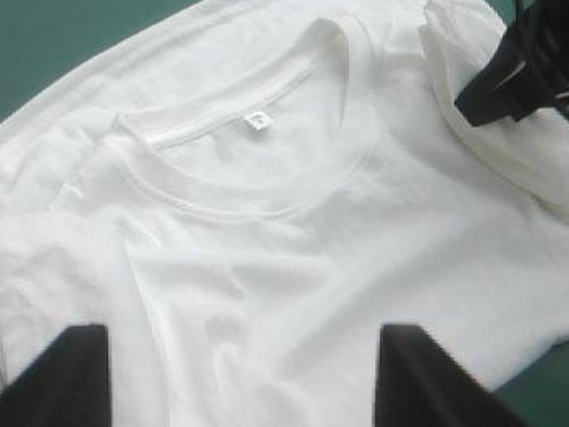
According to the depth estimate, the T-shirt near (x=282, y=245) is forty-eight centimetres from the camera.
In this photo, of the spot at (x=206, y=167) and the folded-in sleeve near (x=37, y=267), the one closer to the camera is the folded-in sleeve near (x=37, y=267).
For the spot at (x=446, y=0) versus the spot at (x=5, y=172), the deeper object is the spot at (x=446, y=0).
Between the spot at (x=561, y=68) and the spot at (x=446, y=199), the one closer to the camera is the spot at (x=561, y=68).
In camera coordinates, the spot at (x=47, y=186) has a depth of forty-six centimetres.
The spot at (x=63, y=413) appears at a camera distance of nine centimetres.
